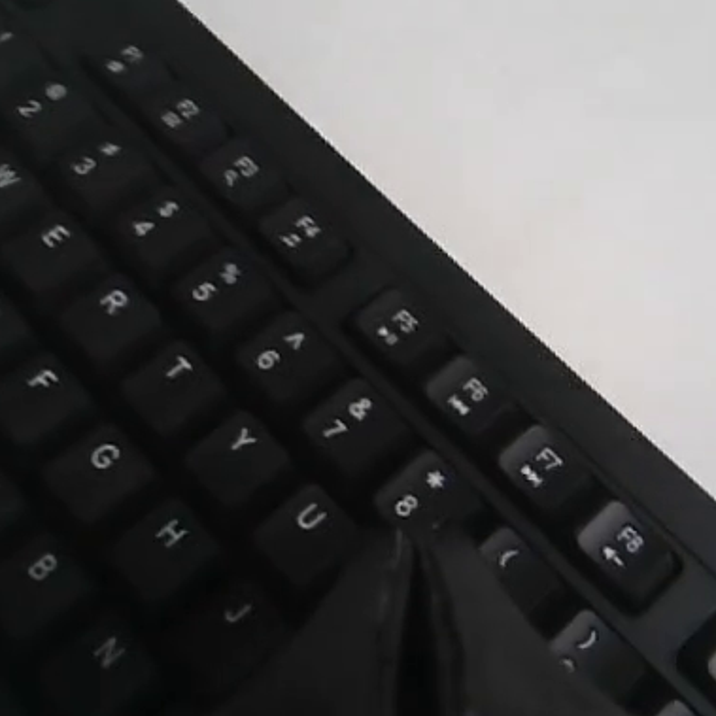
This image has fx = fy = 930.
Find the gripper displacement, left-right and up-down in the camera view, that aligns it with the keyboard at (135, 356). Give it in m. Just 0.049 m left and 0.019 m up.
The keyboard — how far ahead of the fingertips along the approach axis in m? Approx. 0.060 m.
